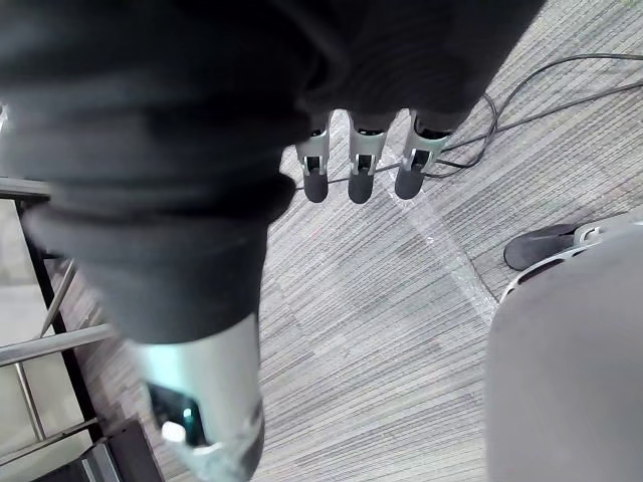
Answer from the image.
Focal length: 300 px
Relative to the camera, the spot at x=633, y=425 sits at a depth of 9.8 cm.
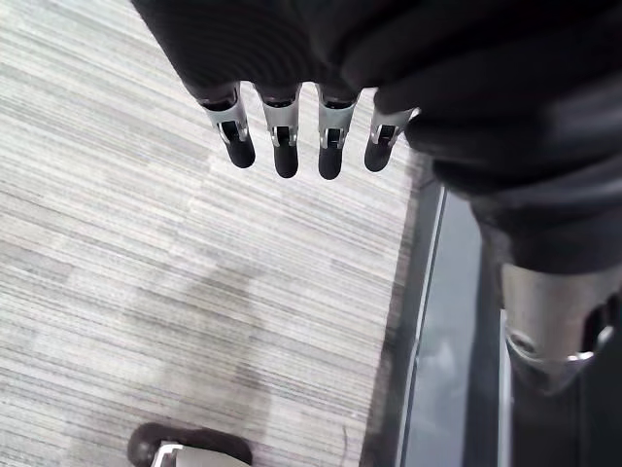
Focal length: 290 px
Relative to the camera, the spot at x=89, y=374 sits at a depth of 44.4 cm.
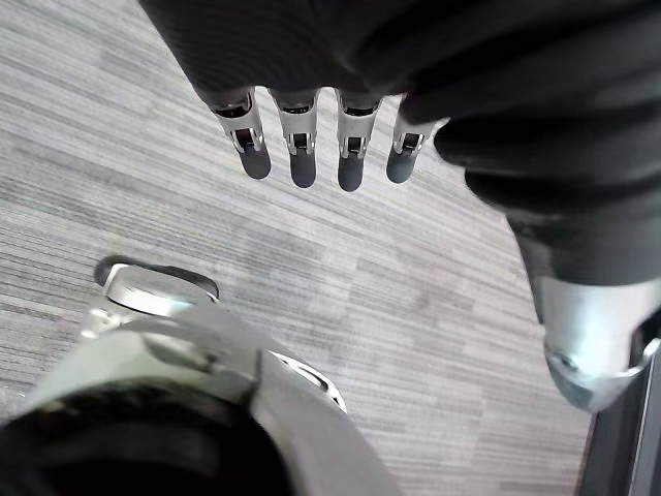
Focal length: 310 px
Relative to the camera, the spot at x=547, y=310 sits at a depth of 9.9 cm.
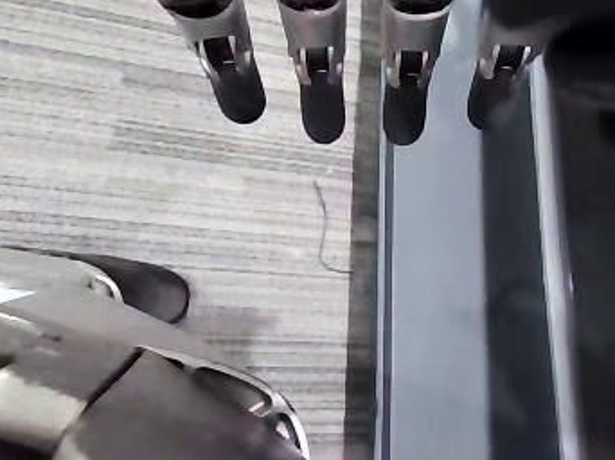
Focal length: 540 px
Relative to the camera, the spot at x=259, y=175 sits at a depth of 59.9 cm.
